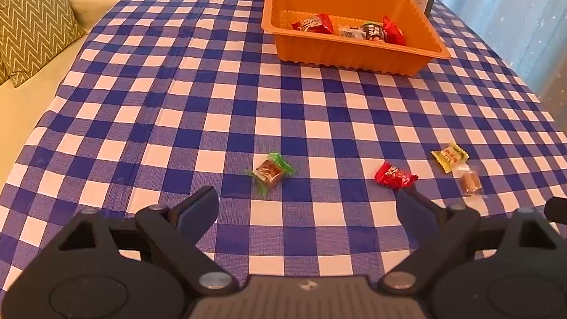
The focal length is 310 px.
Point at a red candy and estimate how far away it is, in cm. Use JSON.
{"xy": [394, 175], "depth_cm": 30.1}
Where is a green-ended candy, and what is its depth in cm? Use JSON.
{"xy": [269, 171], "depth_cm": 28.6}
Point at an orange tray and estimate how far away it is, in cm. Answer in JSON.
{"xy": [417, 55], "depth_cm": 43.0}
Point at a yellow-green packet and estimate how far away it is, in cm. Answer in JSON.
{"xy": [450, 157], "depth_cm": 34.1}
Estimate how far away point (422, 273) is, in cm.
6.1
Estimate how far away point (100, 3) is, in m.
0.948
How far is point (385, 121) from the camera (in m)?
0.387
